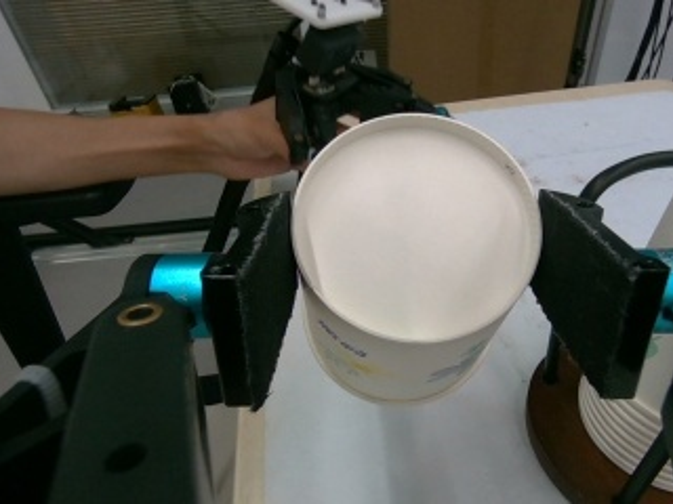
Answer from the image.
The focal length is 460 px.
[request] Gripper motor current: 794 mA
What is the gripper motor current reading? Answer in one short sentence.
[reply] The gripper motor current is 794 mA.
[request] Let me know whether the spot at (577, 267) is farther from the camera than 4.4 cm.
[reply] Yes
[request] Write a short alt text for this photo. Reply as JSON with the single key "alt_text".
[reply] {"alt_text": "A black gripper above a pale tabletop, with a white paper cup between its jaws and a person's arm in the background"}
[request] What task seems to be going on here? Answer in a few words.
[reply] Handling a paper cup near a stand
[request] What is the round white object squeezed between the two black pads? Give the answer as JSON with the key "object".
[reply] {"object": "paper cup"}
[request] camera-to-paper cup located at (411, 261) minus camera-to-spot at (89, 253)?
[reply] Approximately -122.2 cm
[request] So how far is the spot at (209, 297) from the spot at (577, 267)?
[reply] Approximately 6.9 cm
